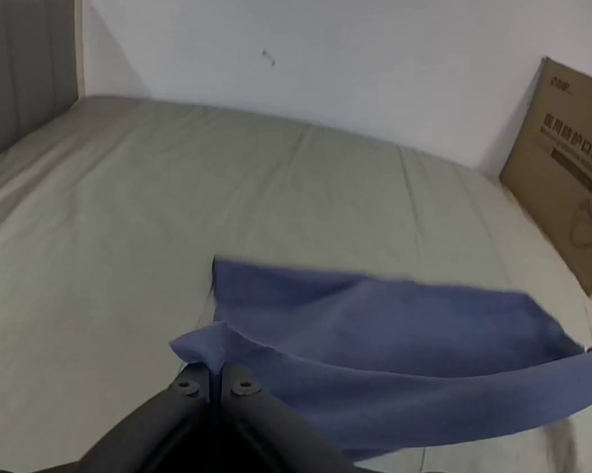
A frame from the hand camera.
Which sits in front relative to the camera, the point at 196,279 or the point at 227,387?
point at 227,387
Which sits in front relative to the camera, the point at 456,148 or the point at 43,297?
point at 43,297
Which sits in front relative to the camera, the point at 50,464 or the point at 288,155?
point at 50,464
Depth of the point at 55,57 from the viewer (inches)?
23
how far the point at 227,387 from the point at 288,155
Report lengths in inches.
26
